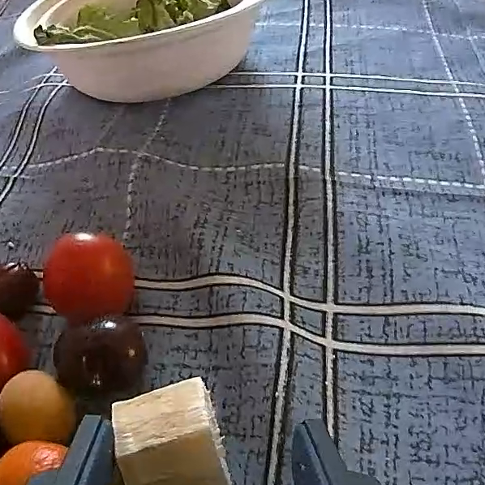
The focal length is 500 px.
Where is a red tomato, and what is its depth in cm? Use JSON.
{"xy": [89, 268], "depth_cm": 15.9}
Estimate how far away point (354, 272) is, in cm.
17.1
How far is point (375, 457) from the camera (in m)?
0.133
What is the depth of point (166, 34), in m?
0.198
